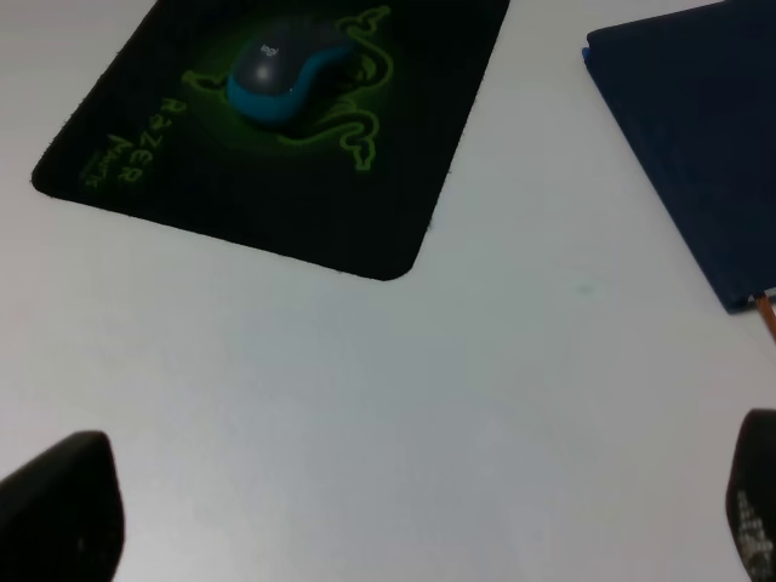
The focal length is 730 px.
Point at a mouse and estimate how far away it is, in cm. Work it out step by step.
Position in the image: (275, 72)
Opposite edges: (254, 37), (310, 89)
Apparent size = √((310 − 254)² + (89 − 37)²) = 76 px
True size ≈ 4.9 cm
Distance from the camera = focal length × true size / apparent size = 730 × 4.9 / 76 = 47.1 cm
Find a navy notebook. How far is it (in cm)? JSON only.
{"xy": [685, 79], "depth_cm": 46.0}
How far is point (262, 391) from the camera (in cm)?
37.8
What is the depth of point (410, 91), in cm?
48.2
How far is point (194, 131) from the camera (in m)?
0.472
